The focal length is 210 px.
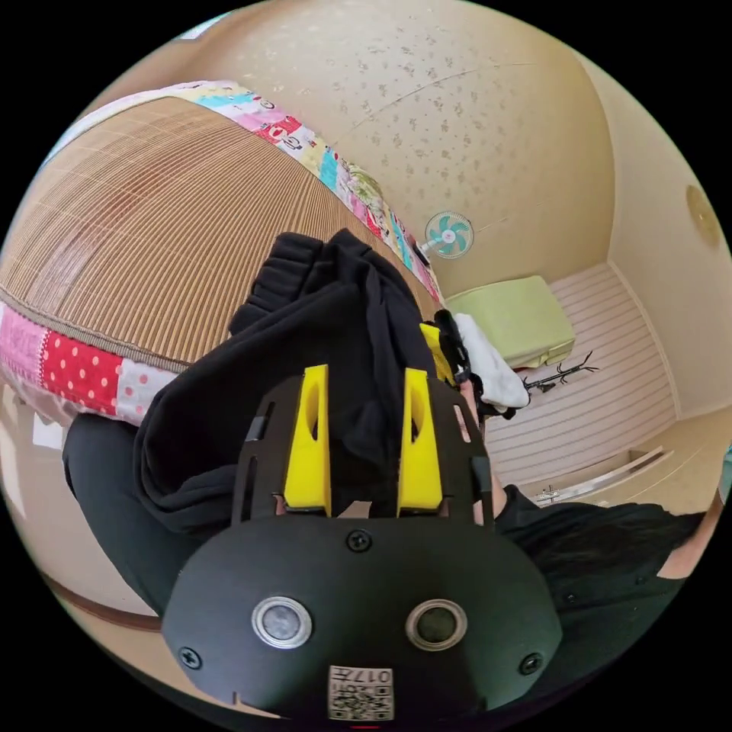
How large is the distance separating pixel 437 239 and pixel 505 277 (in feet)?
4.15

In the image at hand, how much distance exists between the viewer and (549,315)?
1.87 metres

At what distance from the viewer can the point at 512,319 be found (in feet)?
6.66

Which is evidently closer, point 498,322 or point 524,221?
point 524,221

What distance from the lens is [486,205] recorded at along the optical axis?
134.0 centimetres

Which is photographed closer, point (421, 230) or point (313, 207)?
point (313, 207)

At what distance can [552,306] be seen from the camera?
1.87 meters

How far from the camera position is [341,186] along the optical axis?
836mm

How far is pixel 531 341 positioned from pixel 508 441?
116.1cm

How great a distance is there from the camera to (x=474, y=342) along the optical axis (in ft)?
2.33

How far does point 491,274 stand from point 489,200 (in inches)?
35.61

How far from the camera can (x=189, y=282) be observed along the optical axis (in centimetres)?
21.2

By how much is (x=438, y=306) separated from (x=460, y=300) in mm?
1256

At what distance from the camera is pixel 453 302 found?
7.705ft

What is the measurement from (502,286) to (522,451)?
1938 millimetres

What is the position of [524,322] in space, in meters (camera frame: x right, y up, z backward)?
(1.685, 0.558, -1.969)

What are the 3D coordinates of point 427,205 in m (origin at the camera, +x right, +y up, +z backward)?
(0.458, 1.342, -1.377)

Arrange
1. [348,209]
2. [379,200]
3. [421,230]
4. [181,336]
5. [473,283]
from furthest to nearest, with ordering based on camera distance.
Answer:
[473,283] → [421,230] → [379,200] → [348,209] → [181,336]

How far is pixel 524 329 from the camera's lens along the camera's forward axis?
6.426 feet

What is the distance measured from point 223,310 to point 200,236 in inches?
5.77

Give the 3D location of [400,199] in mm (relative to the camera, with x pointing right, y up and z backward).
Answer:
(236, 1336, -1326)

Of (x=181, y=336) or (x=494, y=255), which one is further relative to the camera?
(x=494, y=255)

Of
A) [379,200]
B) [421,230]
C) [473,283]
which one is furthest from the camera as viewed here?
[473,283]
